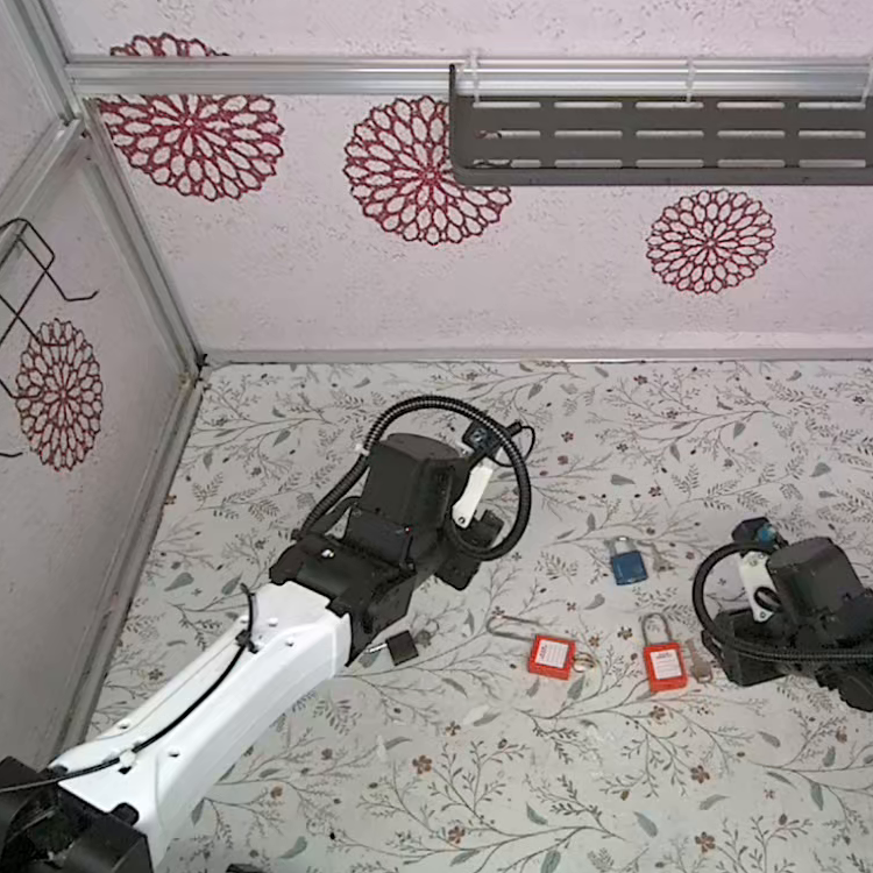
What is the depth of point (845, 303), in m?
1.226
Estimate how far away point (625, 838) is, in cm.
83.1
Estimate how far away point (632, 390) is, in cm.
120.3
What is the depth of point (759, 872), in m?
0.815
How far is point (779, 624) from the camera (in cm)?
77.8
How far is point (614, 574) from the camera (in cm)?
100.8
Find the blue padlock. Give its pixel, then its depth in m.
(630, 570), 1.007 m
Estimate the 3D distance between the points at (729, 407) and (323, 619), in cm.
75.7
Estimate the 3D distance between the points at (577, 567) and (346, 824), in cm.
36.7
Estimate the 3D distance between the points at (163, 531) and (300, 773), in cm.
36.9
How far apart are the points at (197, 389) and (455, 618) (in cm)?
54.7
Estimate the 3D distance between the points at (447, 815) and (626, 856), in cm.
17.7
